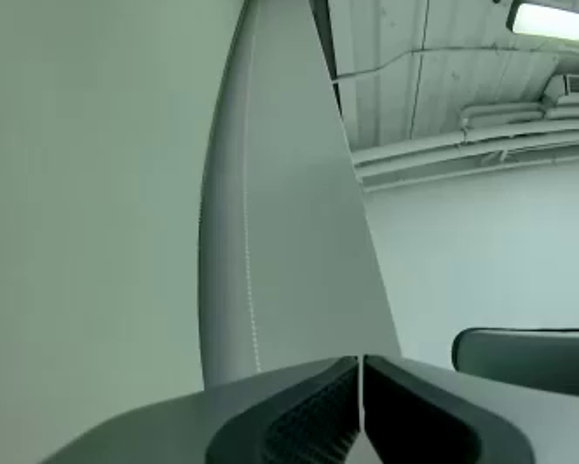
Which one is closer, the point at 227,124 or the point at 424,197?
the point at 227,124

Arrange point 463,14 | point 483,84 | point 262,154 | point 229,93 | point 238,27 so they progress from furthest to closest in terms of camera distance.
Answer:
point 483,84 > point 463,14 > point 238,27 > point 229,93 > point 262,154

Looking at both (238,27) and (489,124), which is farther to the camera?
(489,124)

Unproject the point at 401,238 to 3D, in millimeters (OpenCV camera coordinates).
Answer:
(891, 52, 1967)

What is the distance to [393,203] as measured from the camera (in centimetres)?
205.5

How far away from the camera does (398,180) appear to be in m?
1.947

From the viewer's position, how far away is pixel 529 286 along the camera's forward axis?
1548mm

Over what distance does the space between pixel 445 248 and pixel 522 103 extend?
1.561m

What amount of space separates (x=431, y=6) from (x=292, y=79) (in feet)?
4.796

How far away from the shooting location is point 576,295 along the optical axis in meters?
1.374

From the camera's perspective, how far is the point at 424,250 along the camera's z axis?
189.0 cm

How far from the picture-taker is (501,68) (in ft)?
4.587

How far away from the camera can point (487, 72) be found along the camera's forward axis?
4.752 ft

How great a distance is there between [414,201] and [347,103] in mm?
987

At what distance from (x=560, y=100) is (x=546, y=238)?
1.270 m

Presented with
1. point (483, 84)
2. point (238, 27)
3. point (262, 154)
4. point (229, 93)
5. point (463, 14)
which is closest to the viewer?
point (262, 154)

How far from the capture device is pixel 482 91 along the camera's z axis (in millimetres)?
1604

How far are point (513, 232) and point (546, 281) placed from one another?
529mm

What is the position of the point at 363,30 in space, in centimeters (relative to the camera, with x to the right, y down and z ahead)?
(38.3, -123.7, 132.1)

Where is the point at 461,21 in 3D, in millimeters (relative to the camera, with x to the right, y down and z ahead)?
(1013, -1390, 1166)

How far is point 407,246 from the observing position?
1938 millimetres

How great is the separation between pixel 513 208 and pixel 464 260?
0.715m

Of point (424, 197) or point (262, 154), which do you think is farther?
point (424, 197)
